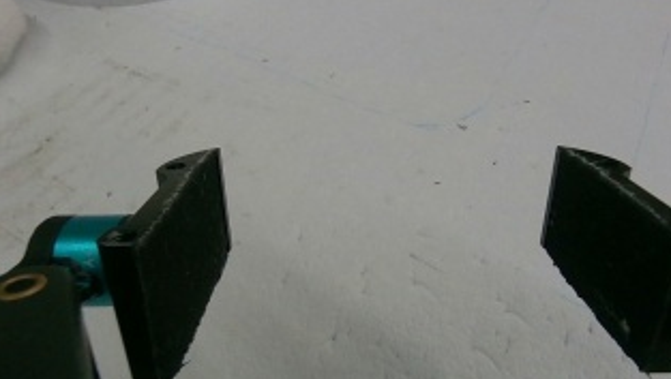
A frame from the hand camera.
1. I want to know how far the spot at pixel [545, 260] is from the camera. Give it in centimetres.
~17.0 centimetres
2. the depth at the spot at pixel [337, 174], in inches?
~7.8 inches
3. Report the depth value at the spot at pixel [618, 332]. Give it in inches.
~3.3 inches
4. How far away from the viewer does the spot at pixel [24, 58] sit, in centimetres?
~25.4 centimetres
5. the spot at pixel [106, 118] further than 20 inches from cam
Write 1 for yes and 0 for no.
0
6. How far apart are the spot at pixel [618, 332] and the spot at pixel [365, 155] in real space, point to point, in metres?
~0.135 metres
